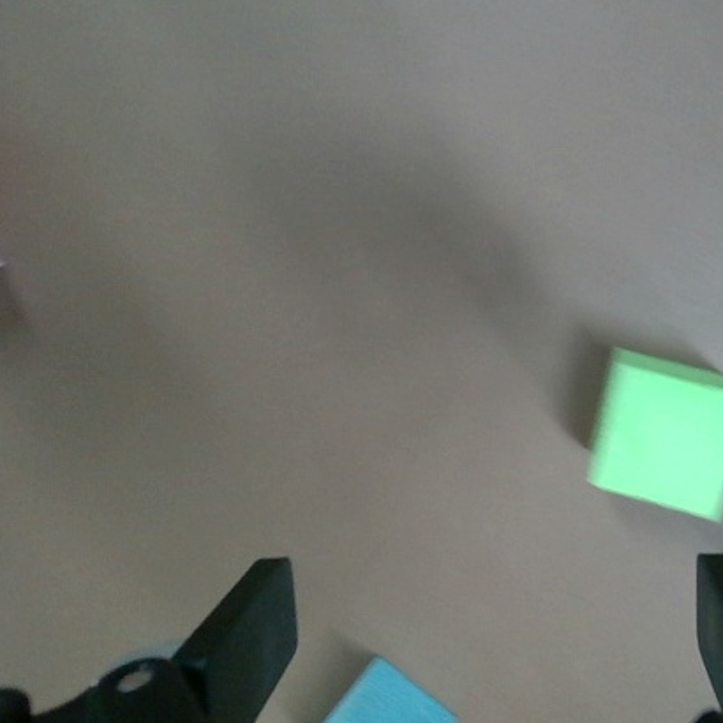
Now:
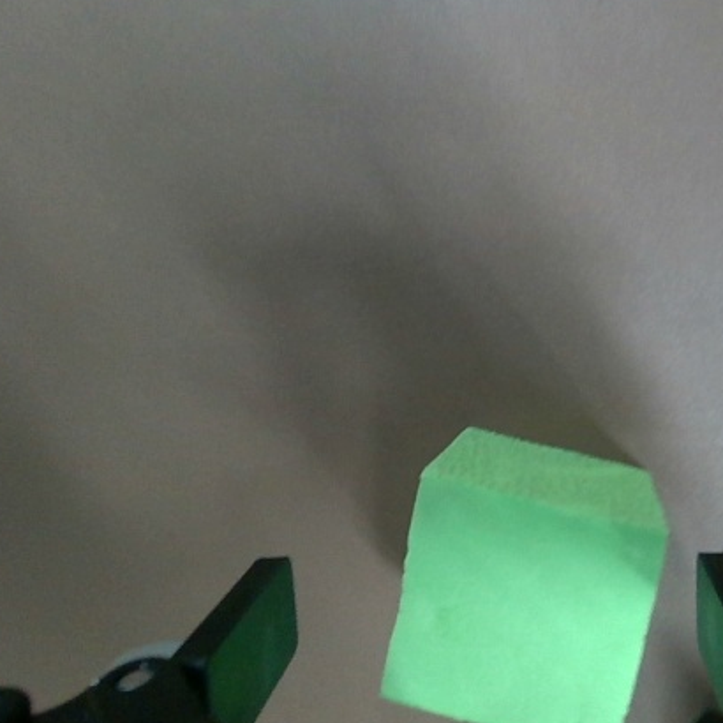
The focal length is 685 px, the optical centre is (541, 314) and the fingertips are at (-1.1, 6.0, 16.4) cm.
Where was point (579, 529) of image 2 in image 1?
[698, 397]
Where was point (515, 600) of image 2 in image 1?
[664, 434]
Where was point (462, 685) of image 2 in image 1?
[637, 479]
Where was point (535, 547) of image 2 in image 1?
[675, 405]
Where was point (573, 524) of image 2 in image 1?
[695, 394]
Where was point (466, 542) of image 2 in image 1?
[638, 401]
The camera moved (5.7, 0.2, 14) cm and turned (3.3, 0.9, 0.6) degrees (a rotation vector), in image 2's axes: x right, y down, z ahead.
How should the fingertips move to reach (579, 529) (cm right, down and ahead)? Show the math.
Match in image 1: (698, 397)
Lens distortion: small
Corrected for the turn = (698, 397) rotated by (-3.3, -0.9, -0.6) degrees = (689, 435)
Shift in x = 689 - 579 = 110 px
Pixels from centre = 689 - 541 = 148 px
Depth = (focal length × move right - pixels from centre × move ahead) / shift = (685 × 5.7 - 148 × 14) / 110 = (3904.5 - 2072) / 110 = 1832.5 / 110 = 16.7 cm
Right of the camera = (x - centre x) × depth / focal length = (579 - 541) × 16.7 / 685 = 0.9 cm
Down from the camera = (y - centre y) × depth / focal length = (529 - 314) × 16.7 / 685 = 5.2 cm
From the fingertips = (right, down, depth) - fingertips = (0.9, 5.2, 16.7) - (-1.1, 6.0, 16.4) = (2.0, -0.8, 0.3) cm
Would closing now pinch that exact spot? maybe
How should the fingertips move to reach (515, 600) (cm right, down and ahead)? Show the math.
Match in image 1: (664, 434)
Lens distortion: small
Corrected for the turn = (664, 434) rotated by (-3.3, -0.9, -0.6) degrees = (656, 473)
Shift in x = 656 - 515 = 141 px
Pixels from centre = 656 - 541 = 115 px
Depth = (focal length × move right - pixels from centre × move ahead) / shift = (685 × 5.7 - 115 × 14) / 141 = (3904.5 - 1610) / 141 = 2294.5 / 141 = 16.3 cm
Right of the camera = (x - centre x) × depth / focal length = (515 - 541) × 16.3 / 685 = -0.6 cm
Down from the camera = (y - centre y) × depth / focal length = (600 - 314) × 16.3 / 685 = 6.8 cm
From the fingertips = (right, down, depth) - fingertips = (-0.6, 6.8, 16.3) - (-1.1, 6.0, 16.4) = (0.5, 0.8, -0.1) cm
Would closing now pinch that exact spot? yes
